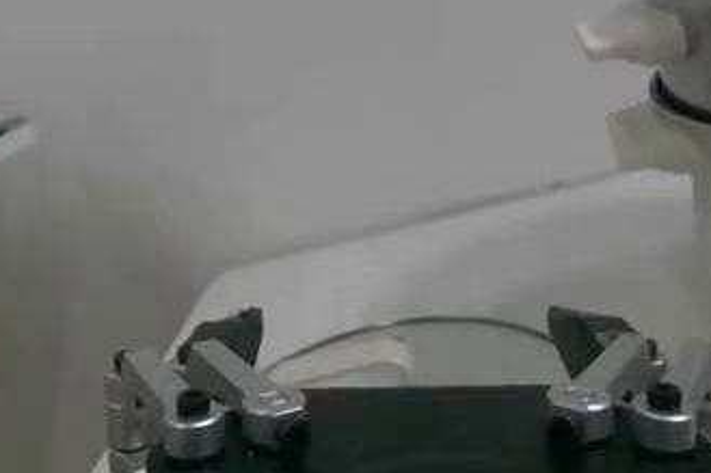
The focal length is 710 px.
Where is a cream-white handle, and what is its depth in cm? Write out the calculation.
Location: (638, 37)
Edges: (575, 32), (683, 32)
Size in the image = 683 - 575 = 108 px
Actual size ~ 5.6 cm
Depth = focal length * actual size / size in the image = 710 * 5.6 / 108 = 36.8 cm
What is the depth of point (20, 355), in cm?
83.3
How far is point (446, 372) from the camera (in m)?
0.45
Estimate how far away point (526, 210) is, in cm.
67.1
